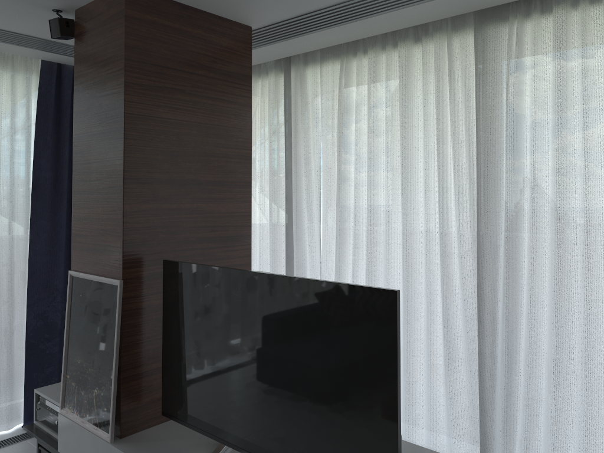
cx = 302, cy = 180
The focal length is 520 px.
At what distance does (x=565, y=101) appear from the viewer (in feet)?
8.17

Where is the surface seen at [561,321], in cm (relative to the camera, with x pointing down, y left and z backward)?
(67, -123, -248)

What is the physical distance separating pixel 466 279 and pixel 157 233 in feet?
5.41

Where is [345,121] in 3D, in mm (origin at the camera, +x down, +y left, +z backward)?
(-377, -284, -3371)

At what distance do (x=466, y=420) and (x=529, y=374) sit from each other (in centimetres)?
49

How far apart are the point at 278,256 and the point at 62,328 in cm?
168

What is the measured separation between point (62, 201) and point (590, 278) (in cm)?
337

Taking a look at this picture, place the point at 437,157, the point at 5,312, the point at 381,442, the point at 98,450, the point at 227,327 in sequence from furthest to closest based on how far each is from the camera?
the point at 5,312 → the point at 437,157 → the point at 98,450 → the point at 227,327 → the point at 381,442

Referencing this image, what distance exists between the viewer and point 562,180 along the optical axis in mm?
2479

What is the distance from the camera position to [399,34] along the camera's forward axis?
10.3 feet

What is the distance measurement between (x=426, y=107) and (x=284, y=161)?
121cm

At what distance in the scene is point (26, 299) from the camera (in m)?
3.61

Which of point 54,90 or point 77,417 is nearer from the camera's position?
point 77,417

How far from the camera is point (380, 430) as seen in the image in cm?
160

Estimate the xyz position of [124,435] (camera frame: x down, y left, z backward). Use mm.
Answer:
(1141, 794, -2325)

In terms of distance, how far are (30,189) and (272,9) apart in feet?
7.18

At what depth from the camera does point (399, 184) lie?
10.4 ft

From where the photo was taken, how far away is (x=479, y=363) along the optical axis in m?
2.75

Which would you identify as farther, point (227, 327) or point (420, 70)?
point (420, 70)

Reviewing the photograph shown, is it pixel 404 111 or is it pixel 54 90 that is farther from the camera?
pixel 54 90

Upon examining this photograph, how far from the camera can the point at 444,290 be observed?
9.45ft

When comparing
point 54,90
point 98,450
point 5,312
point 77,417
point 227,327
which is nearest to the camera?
point 227,327

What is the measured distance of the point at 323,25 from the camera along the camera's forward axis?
2.95 m
